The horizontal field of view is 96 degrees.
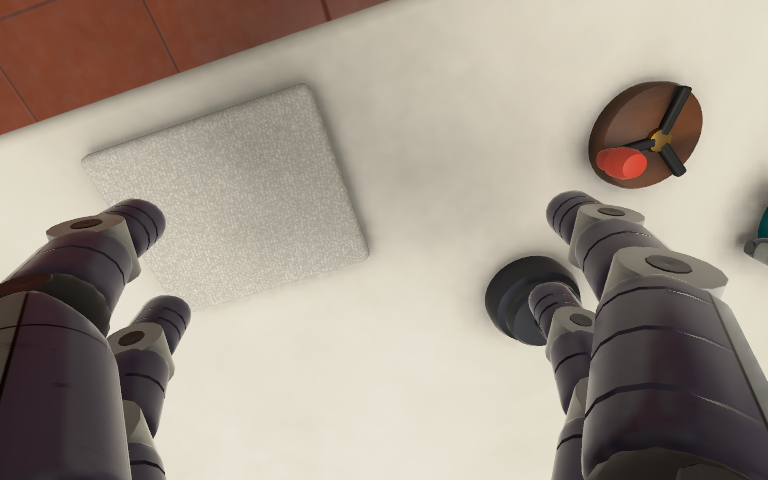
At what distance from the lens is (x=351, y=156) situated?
1.095ft

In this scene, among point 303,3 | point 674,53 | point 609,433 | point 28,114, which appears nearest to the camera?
point 609,433

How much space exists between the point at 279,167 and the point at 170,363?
0.191 meters

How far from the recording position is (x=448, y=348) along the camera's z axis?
43.7 centimetres

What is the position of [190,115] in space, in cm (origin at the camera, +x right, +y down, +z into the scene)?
(-17.4, -11.2, 31.0)

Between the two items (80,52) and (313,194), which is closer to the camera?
(313,194)

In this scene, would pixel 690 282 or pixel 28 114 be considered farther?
pixel 28 114

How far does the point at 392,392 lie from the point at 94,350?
1.405 feet

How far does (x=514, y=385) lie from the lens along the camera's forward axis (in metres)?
0.470

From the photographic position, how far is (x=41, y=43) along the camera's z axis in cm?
93.0

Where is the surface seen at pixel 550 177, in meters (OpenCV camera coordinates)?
(0.171, -0.064, 0.354)

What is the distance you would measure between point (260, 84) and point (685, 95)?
1.221ft

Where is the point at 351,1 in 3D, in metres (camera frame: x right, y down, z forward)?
(-0.088, -0.647, 0.935)

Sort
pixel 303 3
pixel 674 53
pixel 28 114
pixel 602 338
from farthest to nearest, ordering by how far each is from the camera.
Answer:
pixel 28 114 > pixel 303 3 > pixel 674 53 > pixel 602 338

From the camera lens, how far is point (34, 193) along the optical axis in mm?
329

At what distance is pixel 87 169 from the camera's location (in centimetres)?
30.7

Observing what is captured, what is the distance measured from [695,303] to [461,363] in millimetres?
391

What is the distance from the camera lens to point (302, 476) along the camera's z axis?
0.519 metres

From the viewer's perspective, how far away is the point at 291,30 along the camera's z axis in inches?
37.53

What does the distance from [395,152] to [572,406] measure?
257mm

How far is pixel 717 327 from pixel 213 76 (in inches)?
13.93

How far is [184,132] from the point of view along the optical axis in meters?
0.299

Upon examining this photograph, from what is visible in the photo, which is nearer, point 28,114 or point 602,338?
point 602,338
